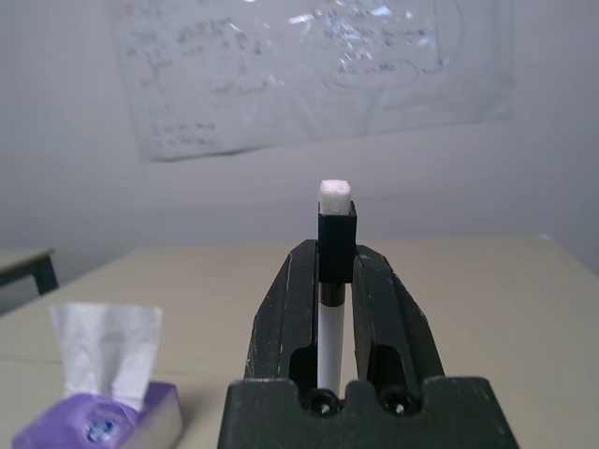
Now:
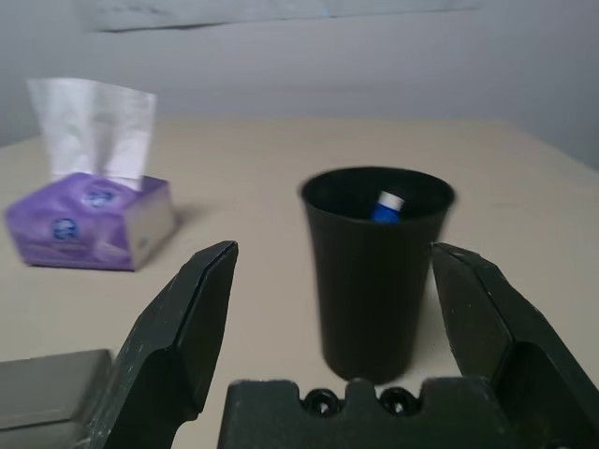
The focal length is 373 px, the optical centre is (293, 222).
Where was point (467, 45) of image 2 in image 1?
[506, 150]
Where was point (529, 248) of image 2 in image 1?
out of view
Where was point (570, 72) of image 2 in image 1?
out of view
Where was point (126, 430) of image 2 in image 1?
on the gripper
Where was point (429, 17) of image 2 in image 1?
[462, 127]
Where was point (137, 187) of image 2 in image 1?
[139, 406]
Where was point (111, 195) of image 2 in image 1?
[111, 424]
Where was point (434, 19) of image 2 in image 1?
[468, 129]
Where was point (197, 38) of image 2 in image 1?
[240, 161]
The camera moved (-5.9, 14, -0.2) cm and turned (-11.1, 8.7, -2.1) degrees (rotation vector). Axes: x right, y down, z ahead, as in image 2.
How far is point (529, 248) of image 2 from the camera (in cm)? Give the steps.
Same point in image 1: out of view, so can't triangulate
Depth by eye ≈ 36.0 cm
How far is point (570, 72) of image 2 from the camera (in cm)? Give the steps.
Same point in image 1: out of view, so can't triangulate
Depth by eye ≈ 122.6 cm
